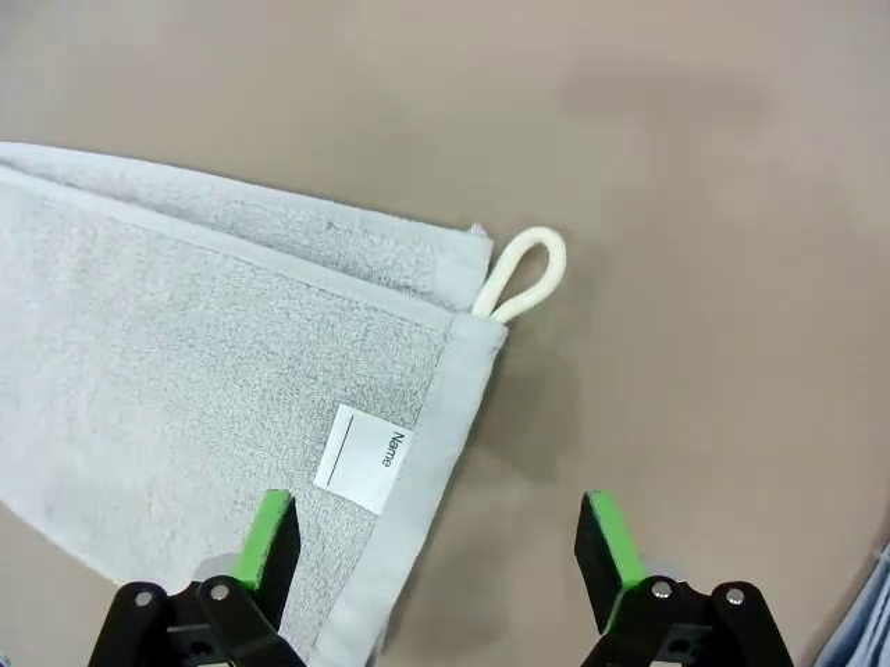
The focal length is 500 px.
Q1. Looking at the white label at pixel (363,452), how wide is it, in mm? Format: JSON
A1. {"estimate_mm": 27}

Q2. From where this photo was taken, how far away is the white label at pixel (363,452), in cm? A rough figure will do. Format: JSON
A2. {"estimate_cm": 17}

